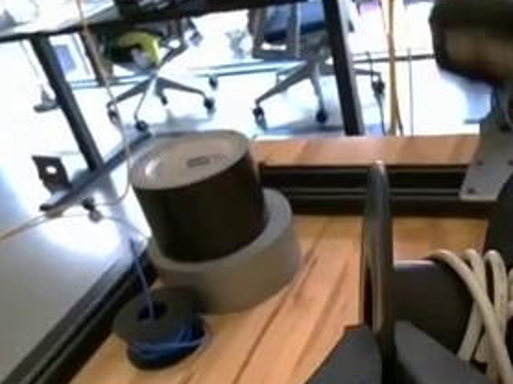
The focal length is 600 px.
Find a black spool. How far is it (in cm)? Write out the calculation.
Location: (194, 174)
Edges: (144, 212), (257, 177)
Size in pixels = √((257 - 144)² + (212 - 177)²) = 118 px
Actual size ≈ 9.8 cm
Depth = focal length × actual size / size in pixels = 600 × 9.8 / 118 = 49.8 cm
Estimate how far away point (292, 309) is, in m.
0.512
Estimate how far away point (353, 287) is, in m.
0.522
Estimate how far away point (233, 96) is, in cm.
346.6
